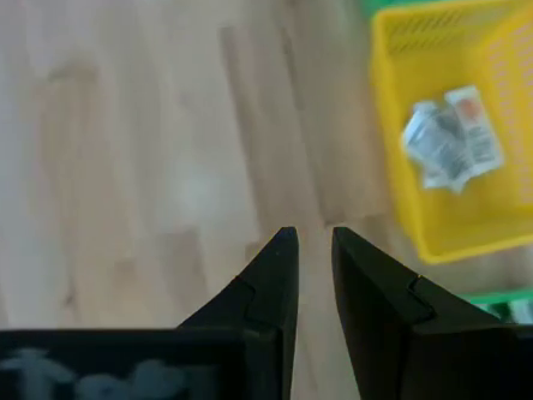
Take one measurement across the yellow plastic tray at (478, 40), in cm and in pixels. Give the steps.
Real size ~ 14.8 cm
Edge pixels: (450, 1), (503, 247)
Size in the image = sqrt((503 - 450)**2 + (247 - 1)**2) = 252 px
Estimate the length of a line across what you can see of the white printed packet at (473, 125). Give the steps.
Real size ~ 6.3 cm
Edge pixels: (460, 89), (490, 171)
Size in the image = sqrt((490 - 460)**2 + (171 - 89)**2) = 87 px
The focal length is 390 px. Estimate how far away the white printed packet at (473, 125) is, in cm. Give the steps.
Distance from the camera = focal length * real size / size in the image = 390 * 6.3 / 87 = 28.2 cm
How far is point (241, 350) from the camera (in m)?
0.03
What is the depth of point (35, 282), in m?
0.26
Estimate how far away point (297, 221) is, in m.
0.27
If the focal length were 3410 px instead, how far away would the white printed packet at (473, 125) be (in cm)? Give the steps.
Distance from the camera = focal length * real size / size in the image = 3410 * 6.3 / 87 = 246.9 cm
